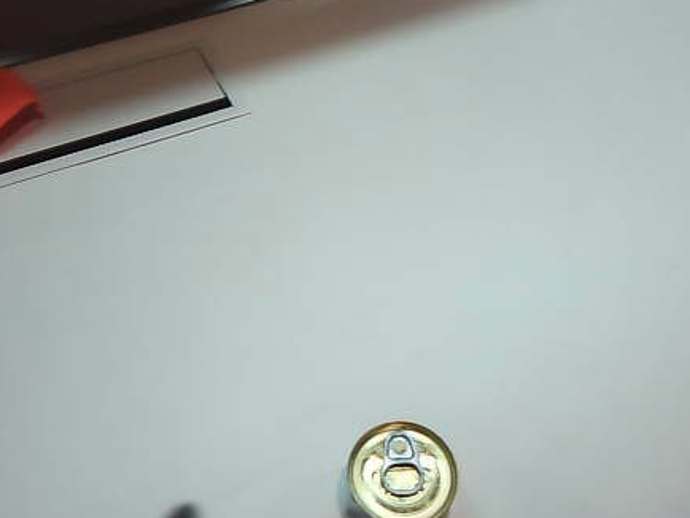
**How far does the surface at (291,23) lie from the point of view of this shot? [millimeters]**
683 millimeters

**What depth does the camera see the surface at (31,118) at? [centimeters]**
59.6 centimeters

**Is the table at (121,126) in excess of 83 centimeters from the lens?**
no

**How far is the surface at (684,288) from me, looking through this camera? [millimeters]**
474 millimeters

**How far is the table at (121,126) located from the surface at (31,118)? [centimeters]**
7.8 centimeters

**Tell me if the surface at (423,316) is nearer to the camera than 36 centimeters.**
no

